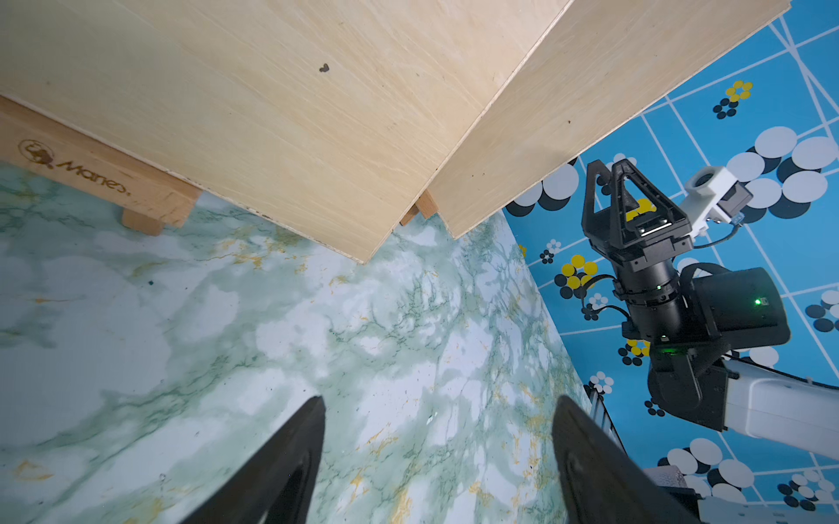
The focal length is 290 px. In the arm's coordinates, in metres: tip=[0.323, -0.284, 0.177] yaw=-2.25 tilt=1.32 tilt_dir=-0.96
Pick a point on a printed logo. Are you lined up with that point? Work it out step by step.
Printed logo: at (91, 172)
Going straight down, the gripper lands at: (241, 463)
Gap right in the image ~ -0.131 m
Gap up in the image ~ 0.099 m
Image right, in the arm's axes = (cos(yaw), sin(yaw)) = (cos(-2.25), sin(-2.25)) = (-0.628, -0.778)
Image up, in the arm's axes = (-sin(yaw), cos(yaw)) = (0.778, -0.628)
Move = gap right * image right + gap up * image up = -0.131 * (-0.628, -0.778) + 0.099 * (0.778, -0.628) = (0.159, 0.040) m
Target = tip + move = (0.323, -0.284) + (0.159, 0.040) = (0.482, -0.244) m
Length of the move = sqrt(0.159**2 + 0.040**2) = 0.164 m
Lined up (within 0.02 m)? 0.164 >= 0.02, so no
